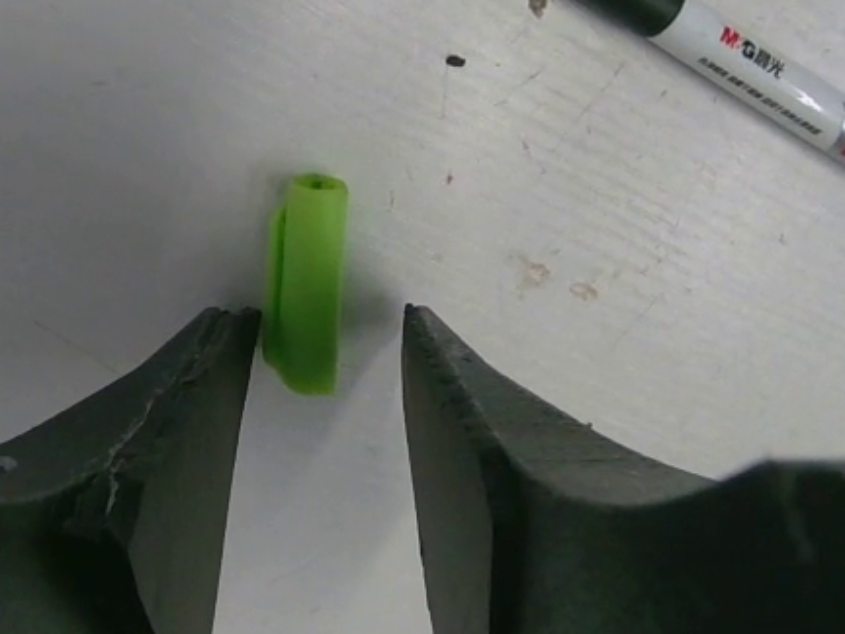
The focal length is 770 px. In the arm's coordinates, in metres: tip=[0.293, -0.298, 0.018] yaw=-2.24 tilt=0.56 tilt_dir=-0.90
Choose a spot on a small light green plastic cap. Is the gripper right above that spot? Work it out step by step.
Small light green plastic cap: at (304, 278)
Going straight down, the gripper lands at: (318, 323)
Error right in the picture ≈ -0.003 m
Error up in the picture ≈ 0.012 m
Picture right, in the arm's axes = (cos(yaw), sin(yaw)) = (cos(-2.24), sin(-2.24)) = (-0.620, -0.784)
Picture up, in the arm's axes = (-sin(yaw), cos(yaw)) = (0.784, -0.620)
Move = error right × picture right + error up × picture up = -0.003 × (-0.620, -0.784) + 0.012 × (0.784, -0.620) = (0.011, -0.005) m
Goal = tip + move = (0.293, -0.298) + (0.011, -0.005) = (0.304, -0.303) m
Length of the move = √(0.011² + (-0.005)²) = 0.012 m
Lined up (within 0.02 m)? 0.012 < 0.02, so yes
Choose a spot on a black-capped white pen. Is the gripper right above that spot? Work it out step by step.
Black-capped white pen: at (711, 30)
Going straight down, the gripper lands at: (318, 323)
Error right in the picture ≈ 0.068 m
Error up in the picture ≈ 0.056 m
Picture right, in the arm's axes = (cos(yaw), sin(yaw)) = (cos(-2.24), sin(-2.24)) = (-0.620, -0.784)
Picture up, in the arm's axes = (-sin(yaw), cos(yaw)) = (0.784, -0.620)
Move = error right × picture right + error up × picture up = 0.068 × (-0.620, -0.784) + 0.056 × (0.784, -0.620) = (0.002, -0.088) m
Goal = tip + move = (0.293, -0.298) + (0.002, -0.088) = (0.295, -0.386) m
Length of the move = √(0.002² + (-0.088)²) = 0.088 m
Lined up (within 0.02 m)? 0.088 ≥ 0.02, so no
